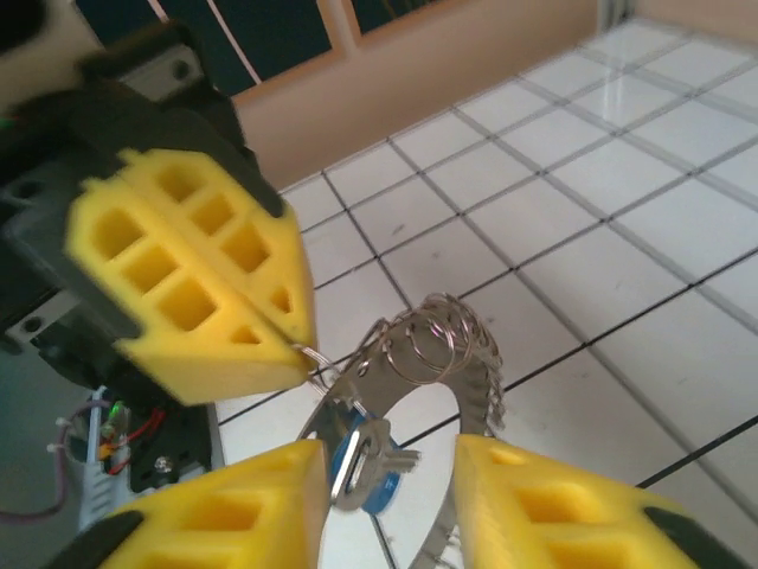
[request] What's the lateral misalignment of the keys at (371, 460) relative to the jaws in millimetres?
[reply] Left 4 millimeters
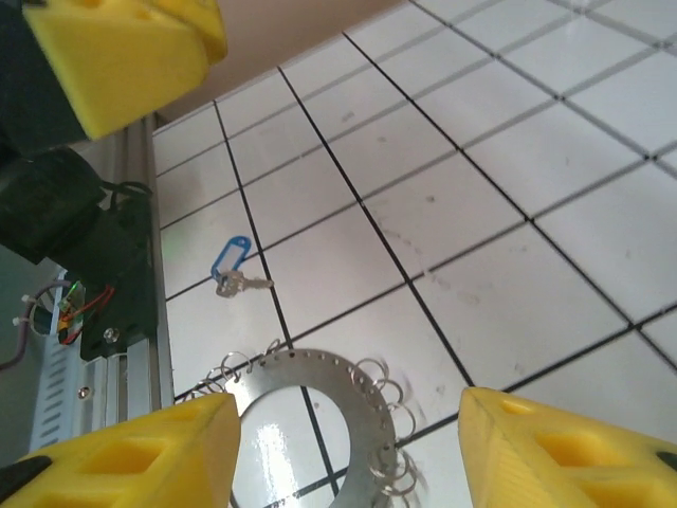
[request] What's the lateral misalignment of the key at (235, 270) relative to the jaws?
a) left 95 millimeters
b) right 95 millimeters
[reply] a) left 95 millimeters
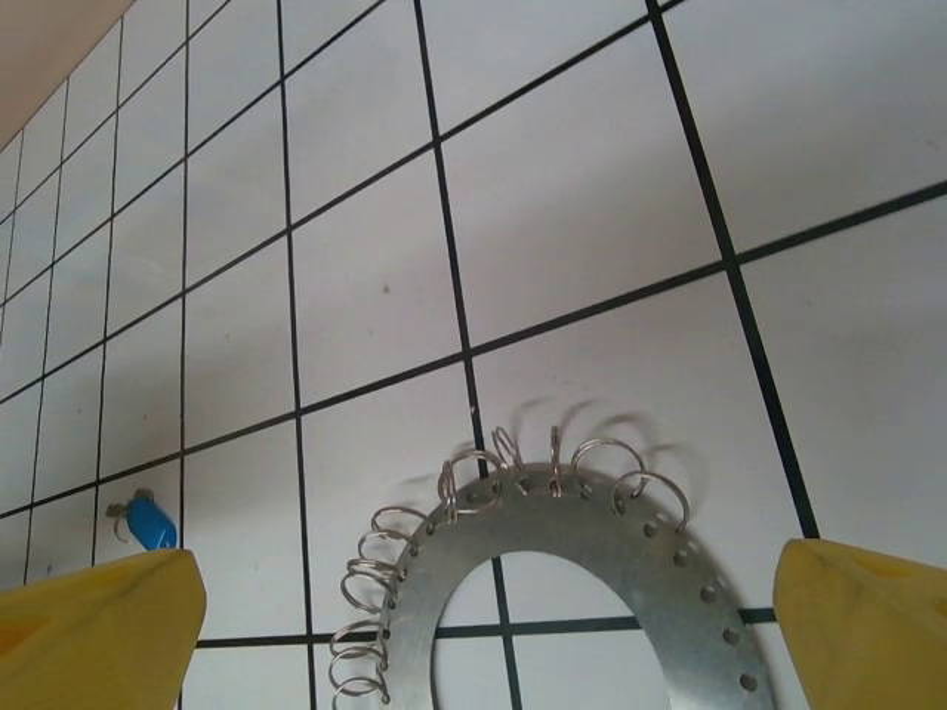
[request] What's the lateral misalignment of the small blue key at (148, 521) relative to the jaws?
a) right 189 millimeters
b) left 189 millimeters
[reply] b) left 189 millimeters
